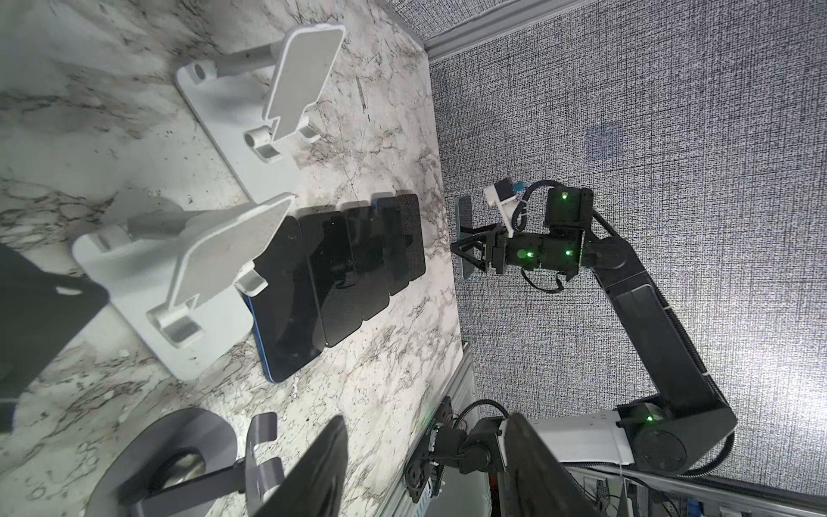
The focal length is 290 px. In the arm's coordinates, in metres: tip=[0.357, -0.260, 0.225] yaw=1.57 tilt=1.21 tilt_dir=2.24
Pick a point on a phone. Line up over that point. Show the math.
Phone: at (288, 331)
Going straight down, the gripper lands at: (119, 377)
Error right in the image ~ 0.118 m
Error up in the image ~ 0.021 m
Image right, in the arm's axes = (cos(yaw), sin(yaw)) = (cos(1.57), sin(1.57)) = (0.001, 1.000)
Image up, in the arm's axes = (-sin(yaw), cos(yaw)) = (-1.000, 0.001)
Move = error right * image right + error up * image up = 0.118 * (0.001, 1.000) + 0.021 * (-1.000, 0.001) = (-0.021, 0.118) m
Goal = tip + move = (0.357, -0.260) + (-0.021, 0.118) = (0.336, -0.142) m
Distance to move = sqrt((-0.021)**2 + 0.118**2) = 0.120 m
Lined up already (within 0.02 m)? 0.120 >= 0.02, so no
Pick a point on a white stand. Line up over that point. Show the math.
White stand: at (219, 87)
Going straight down, the gripper lands at: (119, 377)
Error right in the image ~ 0.032 m
Error up in the image ~ 0.211 m
Image right, in the arm's axes = (cos(yaw), sin(yaw)) = (cos(1.57), sin(1.57)) = (0.001, 1.000)
Image up, in the arm's axes = (-sin(yaw), cos(yaw)) = (-1.000, 0.001)
Move = error right * image right + error up * image up = 0.032 * (0.001, 1.000) + 0.211 * (-1.000, 0.001) = (-0.211, 0.032) m
Goal = tip + move = (0.357, -0.260) + (-0.211, 0.032) = (0.146, -0.228) m
Distance to move = sqrt((-0.211)**2 + 0.032**2) = 0.213 m
Lined up already (within 0.02 m)? 0.213 >= 0.02, so no
